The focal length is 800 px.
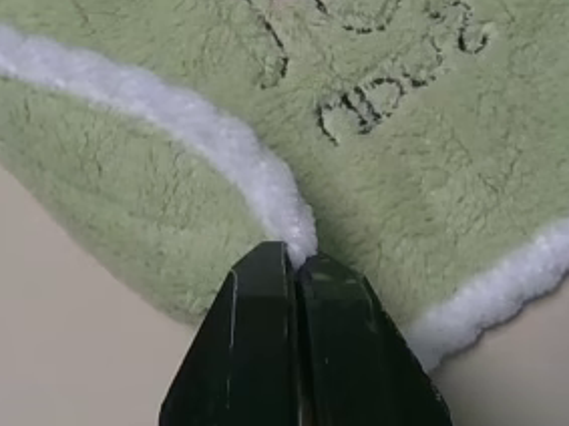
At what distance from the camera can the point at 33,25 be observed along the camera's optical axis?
15.4 cm

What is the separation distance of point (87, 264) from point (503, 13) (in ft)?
0.308

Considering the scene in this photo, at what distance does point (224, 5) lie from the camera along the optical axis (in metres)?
0.155

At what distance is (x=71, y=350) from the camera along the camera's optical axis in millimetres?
155

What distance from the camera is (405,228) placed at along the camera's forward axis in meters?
0.143

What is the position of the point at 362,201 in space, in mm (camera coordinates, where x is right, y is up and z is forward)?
(14, 2, 144)

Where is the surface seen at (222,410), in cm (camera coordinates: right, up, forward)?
(-0.7, -2.2, 8.8)

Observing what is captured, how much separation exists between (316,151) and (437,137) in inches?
0.85

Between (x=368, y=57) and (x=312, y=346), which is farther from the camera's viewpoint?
(x=368, y=57)

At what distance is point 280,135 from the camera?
0.485 ft

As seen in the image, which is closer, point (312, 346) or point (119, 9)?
point (312, 346)

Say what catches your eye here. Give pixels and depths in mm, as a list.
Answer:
- dark embroidered lettering (366, 25): 152 mm

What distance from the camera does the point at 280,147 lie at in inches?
5.80

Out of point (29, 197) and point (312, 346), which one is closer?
point (312, 346)

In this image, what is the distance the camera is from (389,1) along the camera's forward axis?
6.01 inches

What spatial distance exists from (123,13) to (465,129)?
2.72 inches

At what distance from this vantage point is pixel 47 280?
158mm

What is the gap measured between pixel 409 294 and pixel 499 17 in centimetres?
5.5
